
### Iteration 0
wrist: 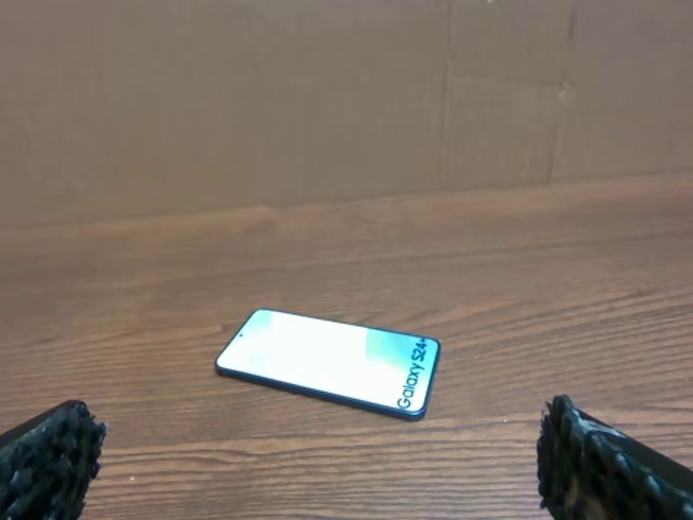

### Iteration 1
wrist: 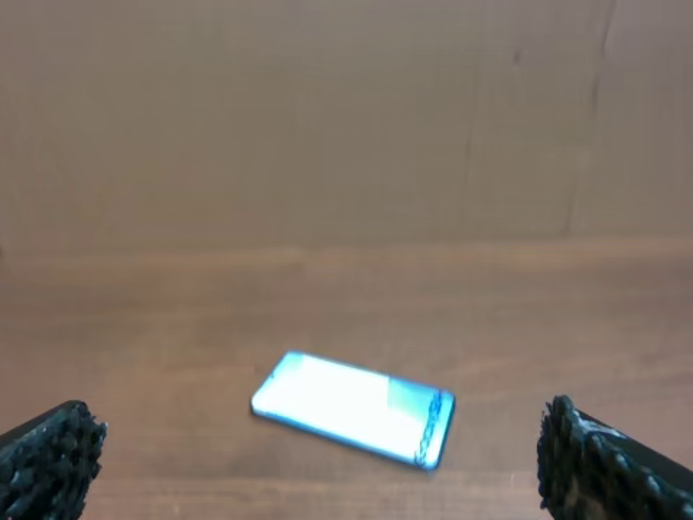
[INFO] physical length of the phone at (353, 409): 15.7 cm
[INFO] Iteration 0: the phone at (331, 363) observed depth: 34.3 cm
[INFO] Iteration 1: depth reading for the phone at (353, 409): 38.0 cm
